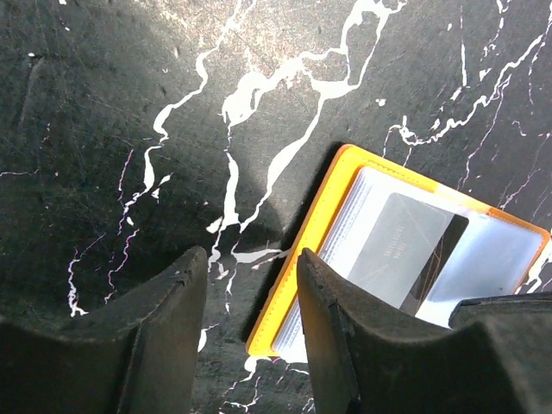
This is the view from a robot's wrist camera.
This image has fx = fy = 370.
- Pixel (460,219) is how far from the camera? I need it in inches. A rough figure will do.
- approx. 7 inches
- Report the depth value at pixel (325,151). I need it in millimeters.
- approx. 152 millimeters
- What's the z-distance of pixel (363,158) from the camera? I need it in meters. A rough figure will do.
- approx. 0.15 meters
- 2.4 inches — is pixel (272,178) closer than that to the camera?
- no
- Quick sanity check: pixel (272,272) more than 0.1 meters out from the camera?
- yes
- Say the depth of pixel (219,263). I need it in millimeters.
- approx. 154 millimeters
